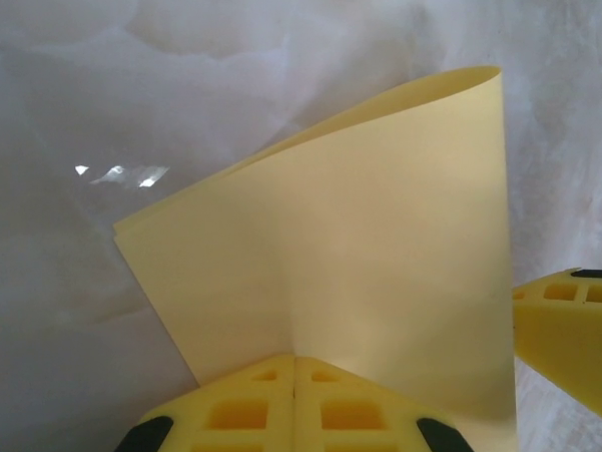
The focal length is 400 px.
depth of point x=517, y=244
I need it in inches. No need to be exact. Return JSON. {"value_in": 6}
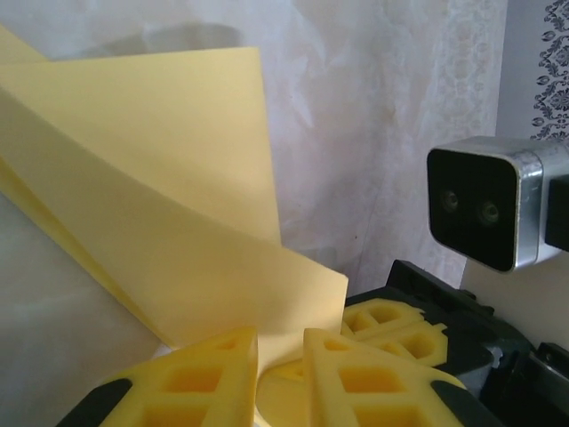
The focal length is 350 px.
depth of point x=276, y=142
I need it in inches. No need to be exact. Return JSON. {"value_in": 5}
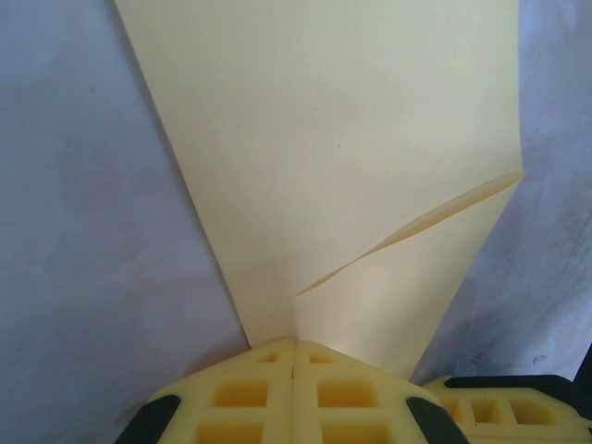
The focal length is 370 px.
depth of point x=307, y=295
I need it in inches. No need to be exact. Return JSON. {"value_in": 4}
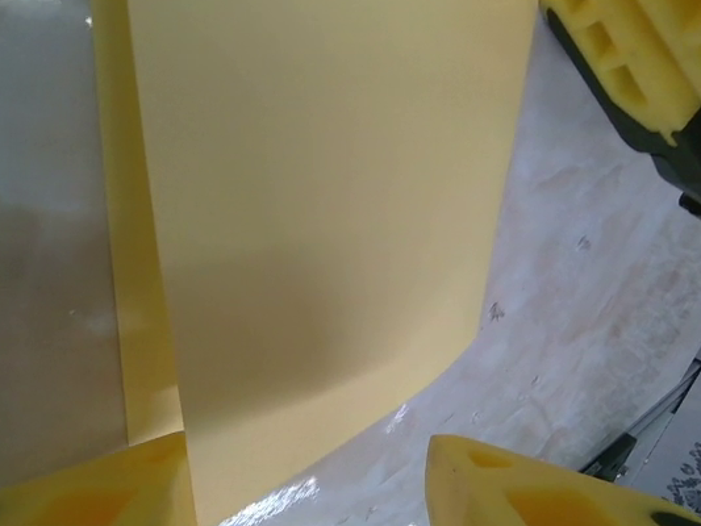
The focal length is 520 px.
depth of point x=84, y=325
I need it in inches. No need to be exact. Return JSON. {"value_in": 3}
